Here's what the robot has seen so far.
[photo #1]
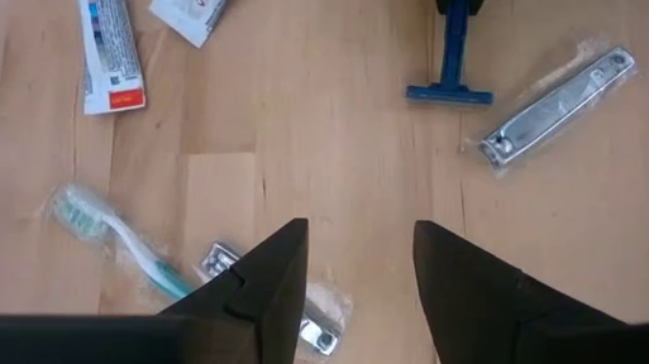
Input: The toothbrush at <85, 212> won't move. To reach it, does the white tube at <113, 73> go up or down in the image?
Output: Down.
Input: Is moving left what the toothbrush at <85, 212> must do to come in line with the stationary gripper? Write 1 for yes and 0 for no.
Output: 0
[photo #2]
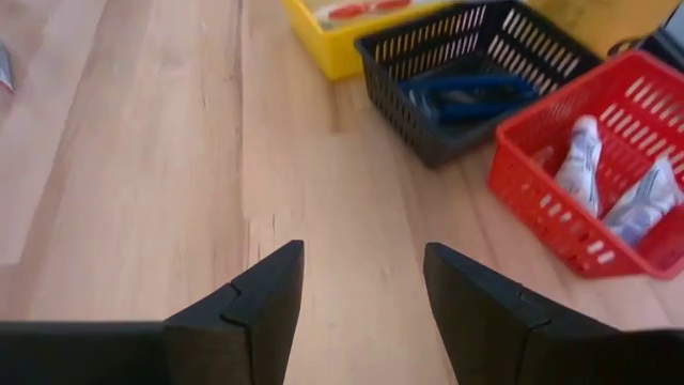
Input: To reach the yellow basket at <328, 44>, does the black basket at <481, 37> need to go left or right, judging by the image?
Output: Left.
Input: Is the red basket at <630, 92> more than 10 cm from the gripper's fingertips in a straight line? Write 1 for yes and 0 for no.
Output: 1
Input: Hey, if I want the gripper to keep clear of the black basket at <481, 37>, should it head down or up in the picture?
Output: Down.
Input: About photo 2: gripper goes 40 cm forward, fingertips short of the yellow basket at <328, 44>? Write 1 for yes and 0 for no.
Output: 0
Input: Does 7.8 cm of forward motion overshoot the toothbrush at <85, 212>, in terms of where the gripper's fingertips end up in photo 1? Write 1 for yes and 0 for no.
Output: 0
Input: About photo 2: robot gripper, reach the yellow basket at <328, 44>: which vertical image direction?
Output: Up.
